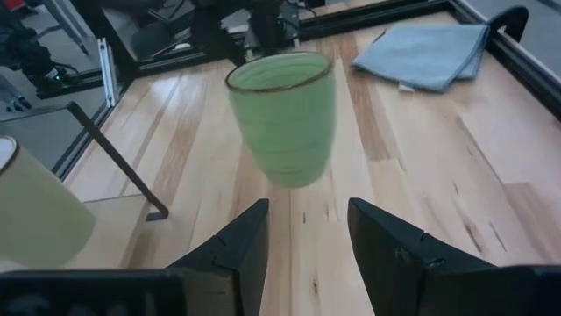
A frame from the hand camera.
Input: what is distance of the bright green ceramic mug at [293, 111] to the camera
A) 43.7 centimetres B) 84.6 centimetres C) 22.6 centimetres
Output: C
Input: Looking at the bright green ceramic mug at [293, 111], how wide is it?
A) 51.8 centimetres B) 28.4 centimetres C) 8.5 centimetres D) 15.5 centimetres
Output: C
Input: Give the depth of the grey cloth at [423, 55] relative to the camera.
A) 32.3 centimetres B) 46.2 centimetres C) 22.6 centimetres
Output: B
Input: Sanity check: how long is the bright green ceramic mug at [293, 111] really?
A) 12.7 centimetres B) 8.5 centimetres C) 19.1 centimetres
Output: A
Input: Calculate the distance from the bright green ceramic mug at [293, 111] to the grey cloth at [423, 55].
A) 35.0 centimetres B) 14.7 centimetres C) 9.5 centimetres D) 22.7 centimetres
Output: A
